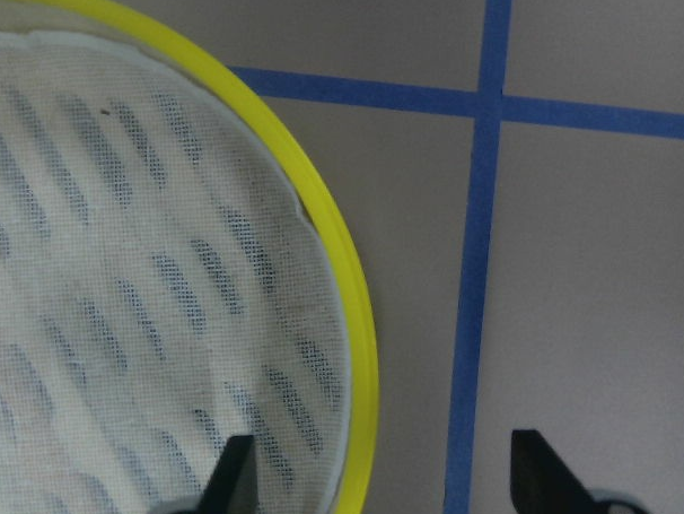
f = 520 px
| depth reading for the spot at pixel 268,45 (m) | 0.195 |
| the spot at pixel 15,148 distance from the spot at pixel 375,115 (m) | 0.131 |
| Euclidean distance the spot at pixel 102,159 to the spot at pixel 632,235 (m) | 0.199 |
| the spot at pixel 102,159 observed depth (m) | 0.185 |
| the spot at pixel 130,440 range from camera (m) | 0.188 |
